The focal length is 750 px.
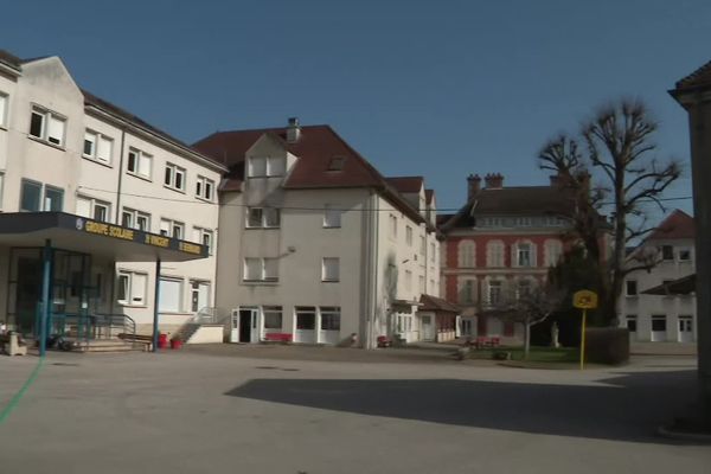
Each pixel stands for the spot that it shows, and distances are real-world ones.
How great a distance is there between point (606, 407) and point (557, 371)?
1246 centimetres

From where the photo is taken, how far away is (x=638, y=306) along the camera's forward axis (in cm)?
6700

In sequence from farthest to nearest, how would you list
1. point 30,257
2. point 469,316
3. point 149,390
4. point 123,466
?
point 469,316 → point 30,257 → point 149,390 → point 123,466

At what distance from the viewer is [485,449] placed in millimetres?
9656

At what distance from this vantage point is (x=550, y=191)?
6906 centimetres

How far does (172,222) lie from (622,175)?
2293 centimetres

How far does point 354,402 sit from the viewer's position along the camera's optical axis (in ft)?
48.7

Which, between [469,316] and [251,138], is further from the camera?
[469,316]

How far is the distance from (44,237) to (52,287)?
4409 millimetres

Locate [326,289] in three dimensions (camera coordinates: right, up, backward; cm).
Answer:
(-161, -293, -4162)

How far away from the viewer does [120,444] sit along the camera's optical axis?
930 centimetres

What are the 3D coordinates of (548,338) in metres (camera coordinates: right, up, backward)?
(14.18, -7.46, -55.16)

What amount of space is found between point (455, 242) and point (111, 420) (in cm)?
5840

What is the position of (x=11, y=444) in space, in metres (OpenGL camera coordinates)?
(-4.16, -2.51, -9.05)

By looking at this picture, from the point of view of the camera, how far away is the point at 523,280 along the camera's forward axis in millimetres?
61656

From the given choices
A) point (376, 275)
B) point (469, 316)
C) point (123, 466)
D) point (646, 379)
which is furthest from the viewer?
point (469, 316)

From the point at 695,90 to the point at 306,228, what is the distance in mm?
30986

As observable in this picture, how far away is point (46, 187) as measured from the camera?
2912cm

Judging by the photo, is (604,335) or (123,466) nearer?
(123,466)

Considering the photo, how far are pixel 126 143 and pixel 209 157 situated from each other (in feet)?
30.1

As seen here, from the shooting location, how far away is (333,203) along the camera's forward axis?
4222 centimetres

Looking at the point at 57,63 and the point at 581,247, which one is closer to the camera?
the point at 57,63

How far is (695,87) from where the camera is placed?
41.8 feet
